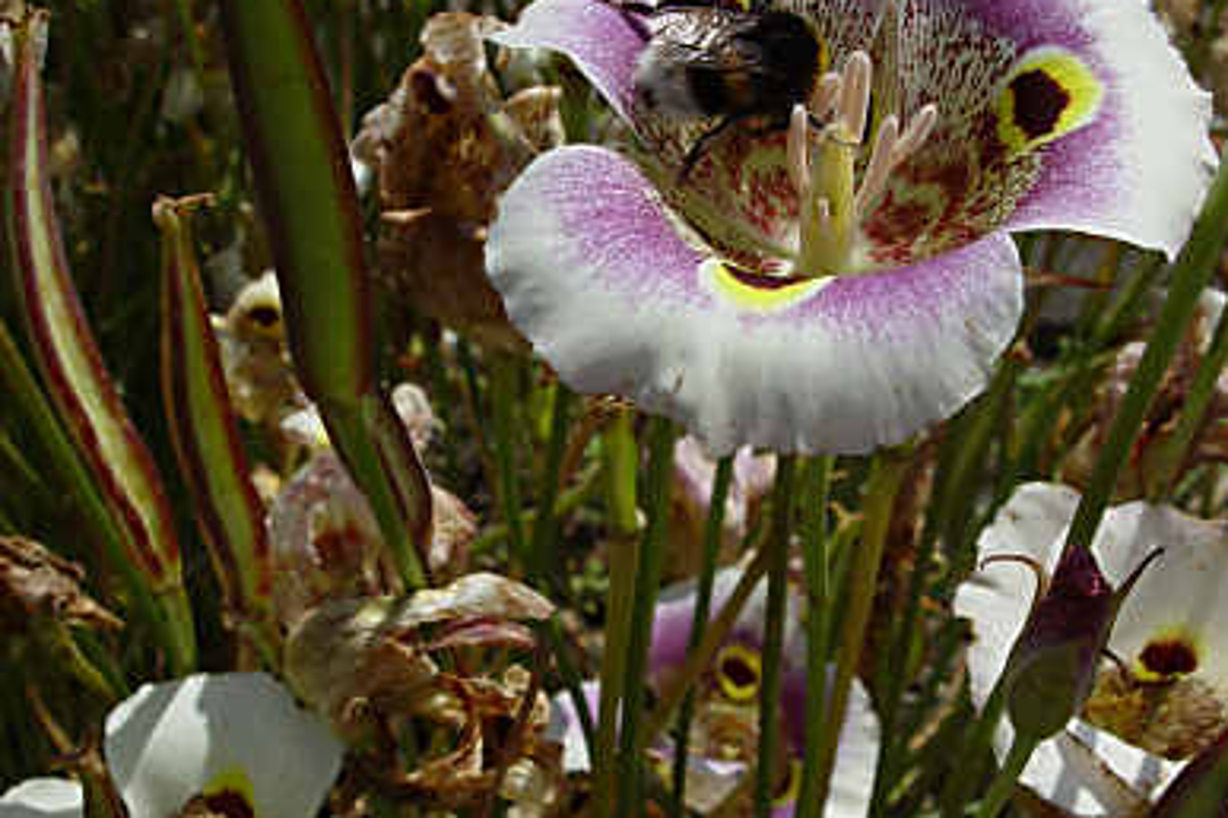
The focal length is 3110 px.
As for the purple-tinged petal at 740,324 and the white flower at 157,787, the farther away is the white flower.
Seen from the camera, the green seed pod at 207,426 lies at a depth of three hundred two millimetres.
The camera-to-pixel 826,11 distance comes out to three hundred three millimetres.
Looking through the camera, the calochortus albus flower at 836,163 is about two hundred ninety-one millimetres away.
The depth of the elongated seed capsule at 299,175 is two hundred sixty-one millimetres.
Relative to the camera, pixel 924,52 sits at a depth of three hundred four millimetres.
